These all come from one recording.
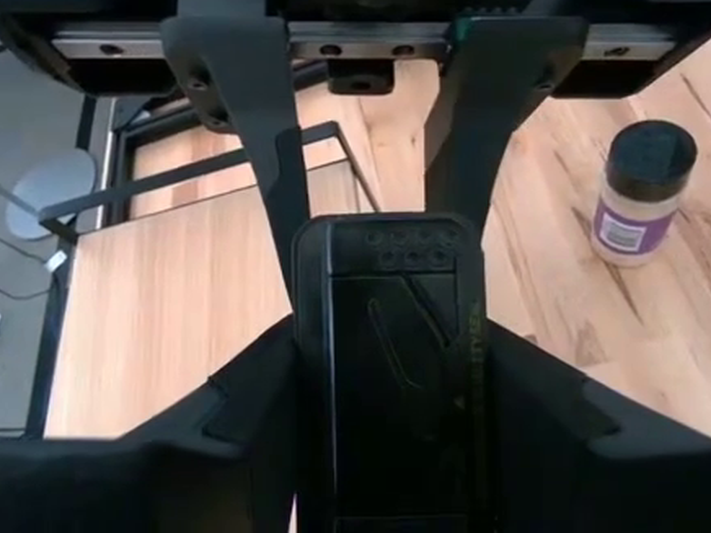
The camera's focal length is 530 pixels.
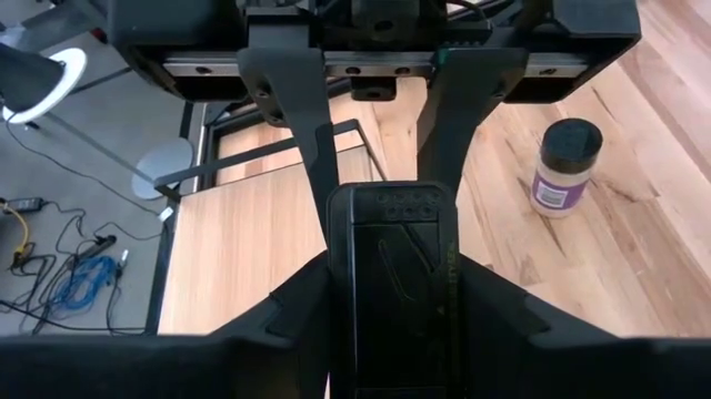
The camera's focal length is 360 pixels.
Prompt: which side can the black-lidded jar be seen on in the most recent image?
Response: Right.

